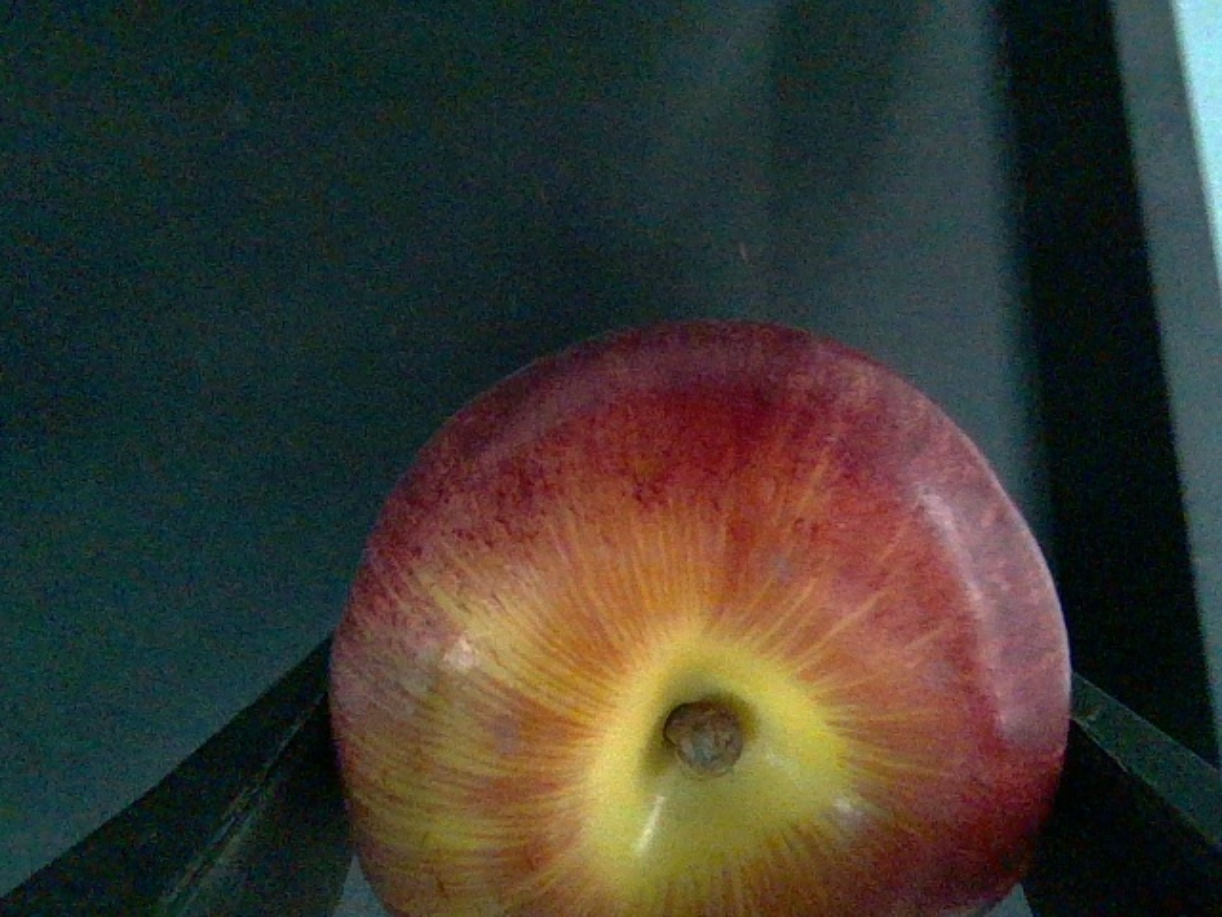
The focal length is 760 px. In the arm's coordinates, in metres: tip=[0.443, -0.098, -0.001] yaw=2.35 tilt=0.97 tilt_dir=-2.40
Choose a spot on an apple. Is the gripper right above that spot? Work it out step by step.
Apple: pixel (701, 633)
Going straight down, the gripper lands at: (670, 638)
Offset right in the image ≈ -0.003 m
Offset up in the image ≈ -0.007 m
Image right, in the arm's axes = (cos(yaw), sin(yaw)) = (cos(2.35), sin(2.35)) = (-0.703, 0.711)
Image up, in the arm's axes = (-sin(yaw), cos(yaw)) = (-0.711, -0.703)
Move = offset right × image right + offset up × image up = -0.003 × (-0.703, 0.711) + (-0.007) × (-0.711, -0.703) = (0.007, 0.003) m
Target = tip + move = (0.443, -0.098) + (0.007, 0.003) = (0.450, -0.095) m
Distance to move = √(0.007² + 0.003²) = 0.008 m
Lined up (within 0.02 m)? 0.008 < 0.02, so yes
